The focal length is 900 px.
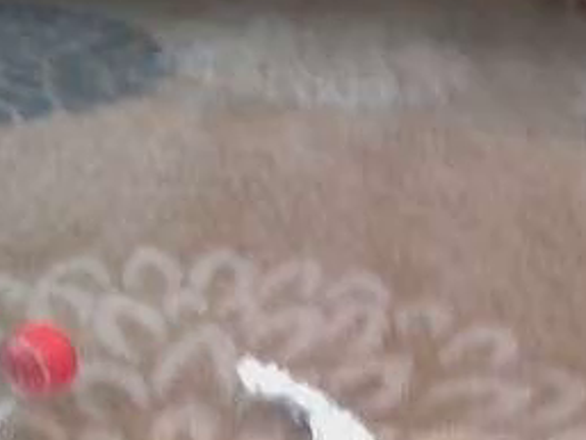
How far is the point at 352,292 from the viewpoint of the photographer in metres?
0.544

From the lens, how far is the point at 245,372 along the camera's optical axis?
439 mm

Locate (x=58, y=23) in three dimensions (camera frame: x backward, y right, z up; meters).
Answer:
(-1.003, -0.243, 0.206)

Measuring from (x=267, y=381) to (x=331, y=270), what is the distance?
144mm

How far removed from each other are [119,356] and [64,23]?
61.4cm

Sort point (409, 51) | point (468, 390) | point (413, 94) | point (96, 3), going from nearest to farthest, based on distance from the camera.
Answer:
point (468, 390)
point (413, 94)
point (409, 51)
point (96, 3)

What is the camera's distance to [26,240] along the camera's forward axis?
0.580m

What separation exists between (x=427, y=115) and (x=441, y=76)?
12.7cm

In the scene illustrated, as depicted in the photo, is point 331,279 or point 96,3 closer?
point 331,279

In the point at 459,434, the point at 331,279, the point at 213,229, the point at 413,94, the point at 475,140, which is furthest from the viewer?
the point at 413,94

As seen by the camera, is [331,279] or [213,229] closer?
[331,279]

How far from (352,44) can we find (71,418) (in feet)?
2.228

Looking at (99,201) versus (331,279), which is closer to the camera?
(331,279)

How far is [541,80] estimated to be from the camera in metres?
0.950

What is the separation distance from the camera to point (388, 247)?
59.8 cm

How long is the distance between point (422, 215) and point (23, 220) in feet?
0.878

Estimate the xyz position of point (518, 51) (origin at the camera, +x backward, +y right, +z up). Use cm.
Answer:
(-104.6, 26.7, 20.0)

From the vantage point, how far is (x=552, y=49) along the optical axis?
42.10 inches

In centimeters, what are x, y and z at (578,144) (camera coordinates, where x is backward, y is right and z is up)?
(-78.8, 25.8, 6.9)

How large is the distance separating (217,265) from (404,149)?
24.8 cm

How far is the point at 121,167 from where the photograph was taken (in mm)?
687

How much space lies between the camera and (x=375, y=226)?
0.621m

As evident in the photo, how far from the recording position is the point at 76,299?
0.523 meters
